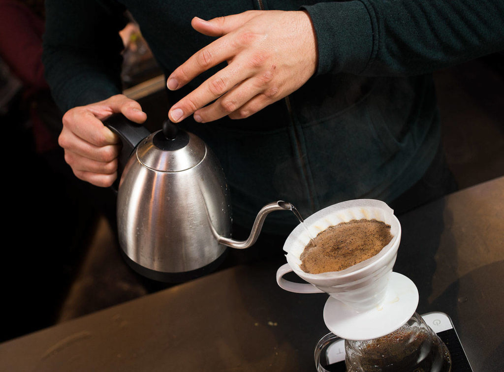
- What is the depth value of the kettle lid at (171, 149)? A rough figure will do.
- Approximately 30 inches.
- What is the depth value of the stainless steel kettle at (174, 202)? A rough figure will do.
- Approximately 30 inches.
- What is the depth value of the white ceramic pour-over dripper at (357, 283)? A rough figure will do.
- Approximately 25 inches.
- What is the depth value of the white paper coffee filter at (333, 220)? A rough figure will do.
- Approximately 28 inches.
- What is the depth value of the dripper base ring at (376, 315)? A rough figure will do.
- Approximately 27 inches.
